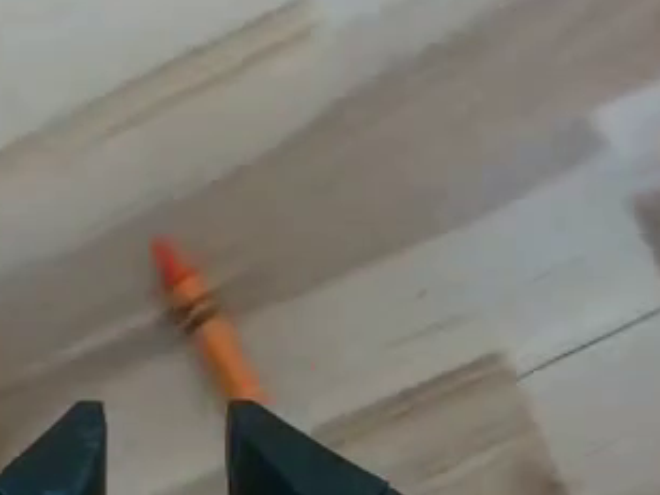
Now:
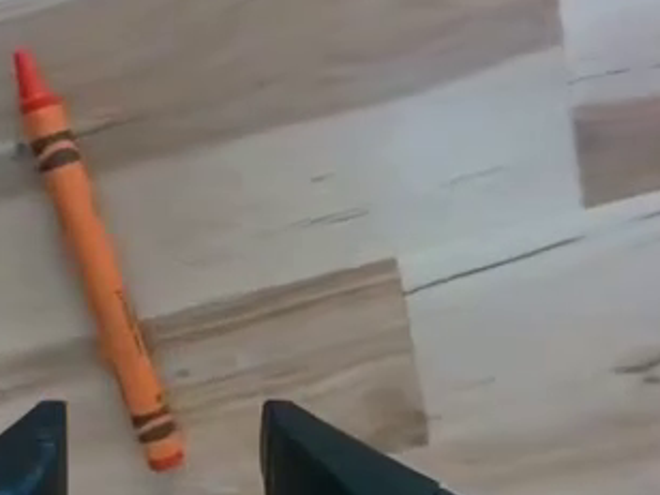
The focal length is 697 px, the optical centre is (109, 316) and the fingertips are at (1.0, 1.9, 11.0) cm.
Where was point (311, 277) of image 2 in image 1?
[430, 378]
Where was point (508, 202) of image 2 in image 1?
[592, 286]
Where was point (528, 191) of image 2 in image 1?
[606, 274]
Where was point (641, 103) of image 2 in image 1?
out of view
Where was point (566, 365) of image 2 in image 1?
out of view
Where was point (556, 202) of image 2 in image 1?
[635, 279]
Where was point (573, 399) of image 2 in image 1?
out of view
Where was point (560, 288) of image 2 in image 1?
out of view
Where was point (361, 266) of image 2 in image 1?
[471, 362]
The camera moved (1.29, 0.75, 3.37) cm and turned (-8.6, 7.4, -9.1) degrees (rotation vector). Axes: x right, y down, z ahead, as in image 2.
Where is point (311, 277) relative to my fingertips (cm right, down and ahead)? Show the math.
In image 1: (430, 378)
Lens distortion: small
Without the rotation = (430, 378) rotated by (8.6, -7.4, 9.1) degrees = (320, 313)
Disparity in y = 313 - 277 = 36 px
Pixels from centre = 313 - 316 = -3 px
Depth = (focal length * move down - pixels from centre * move ahead) / disparity = (697 * 0.75 - (-3) * 3.37) / 36 = (522.75 - (-10.11)) / 36 = 532.86 / 36 = 14.8 cm
Right of the camera = (x - centre x) * depth / focal length = (311 - 109) * 14.8 / 697 = 4.3 cm
Down from the camera = (y - centre y) * depth / focal length = (277 - 316) * 14.8 / 697 = -0.8 cm
From the fingertips = (right, down, depth) - fingertips = (4.3, -0.8, 14.8) - (1.0, 1.9, 11.0) = (3.3, -2.7, 3.8) cm
Would the fingertips close on that exact spot? no
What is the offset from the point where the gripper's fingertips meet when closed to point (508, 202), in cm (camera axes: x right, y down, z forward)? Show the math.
In image 1: (592, 286)
Lens distortion: small
Without the rotation = (592, 286) rotated by (8.6, -7.4, 9.1) degrees = (480, 252)
Disparity in y = 252 - 202 = 50 px
Pixels from centre = 252 - 316 = -64 px
Depth = (focal length * move down - pixels from centre * move ahead) / disparity = (697 * 0.75 - (-64) * 3.37) / 50 = (522.75 - (-215.68)) / 50 = 738.43 / 50 = 14.8 cm
Right of the camera = (x - centre x) * depth / focal length = (508 - 109) * 14.8 / 697 = 8.5 cm
Down from the camera = (y - centre y) * depth / focal length = (202 - 316) * 14.8 / 697 = -2.4 cm
From the fingertips = (right, down, depth) - fingertips = (8.5, -2.4, 14.8) - (1.0, 1.9, 11.0) = (7.5, -4.3, 3.8) cm
Would the fingertips close on that exact spot? no
